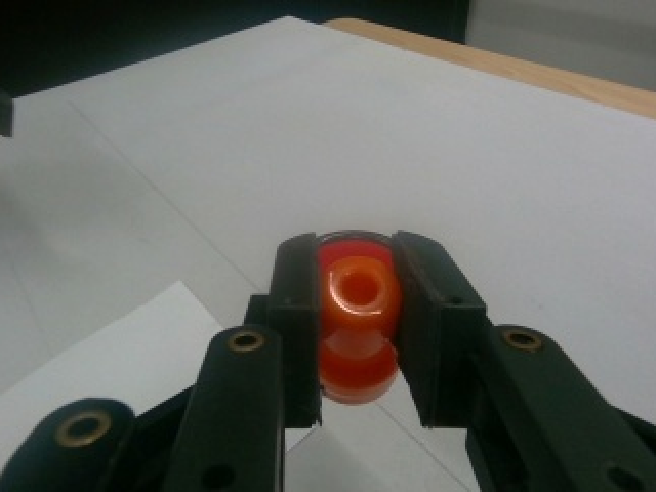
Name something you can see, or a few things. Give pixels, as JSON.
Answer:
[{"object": "stamp", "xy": [355, 324]}]

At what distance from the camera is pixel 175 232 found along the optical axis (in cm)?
25.5

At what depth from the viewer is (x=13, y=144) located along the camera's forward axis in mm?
347

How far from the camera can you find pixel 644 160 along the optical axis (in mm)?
282

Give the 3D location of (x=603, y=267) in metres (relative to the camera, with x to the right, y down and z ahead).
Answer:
(0.133, 0.010, 0.216)

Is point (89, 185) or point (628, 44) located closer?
point (89, 185)

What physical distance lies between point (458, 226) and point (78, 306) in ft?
0.657

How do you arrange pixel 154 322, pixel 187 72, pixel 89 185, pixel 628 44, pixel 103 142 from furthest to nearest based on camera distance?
pixel 628 44
pixel 187 72
pixel 103 142
pixel 89 185
pixel 154 322

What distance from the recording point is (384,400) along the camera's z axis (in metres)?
0.171

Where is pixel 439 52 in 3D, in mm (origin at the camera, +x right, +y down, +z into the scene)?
(122, -211, 487)

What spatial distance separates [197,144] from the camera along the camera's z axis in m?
0.330

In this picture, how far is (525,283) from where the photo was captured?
0.695 ft

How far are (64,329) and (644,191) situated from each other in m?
0.319

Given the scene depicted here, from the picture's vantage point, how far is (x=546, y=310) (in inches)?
7.83

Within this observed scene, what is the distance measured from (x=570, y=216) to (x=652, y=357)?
0.298ft

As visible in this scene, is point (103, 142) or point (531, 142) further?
point (103, 142)

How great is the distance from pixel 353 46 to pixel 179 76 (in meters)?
0.182

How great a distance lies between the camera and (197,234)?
25.2 centimetres
